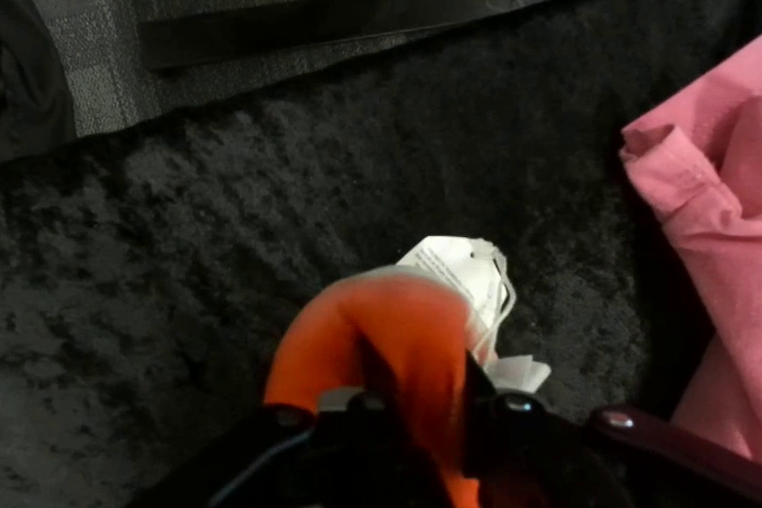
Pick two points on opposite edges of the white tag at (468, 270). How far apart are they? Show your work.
True span: about 3.6 cm
Opposite edges: (424, 239), (506, 297)
Span in the image = sqrt((506 - 424)^2 + (297 - 239)^2) = 100 px
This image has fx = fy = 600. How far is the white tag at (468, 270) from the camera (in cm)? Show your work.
Distance from the camera = focal length * true span / span in the image = 600 * 3.6 / 100 = 21.6 cm
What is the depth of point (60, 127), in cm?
97.3
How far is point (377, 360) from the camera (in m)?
0.152
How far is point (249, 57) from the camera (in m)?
0.959
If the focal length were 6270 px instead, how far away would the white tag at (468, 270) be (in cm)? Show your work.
Distance from the camera = focal length * true span / span in the image = 6270 * 3.6 / 100 = 225.7 cm
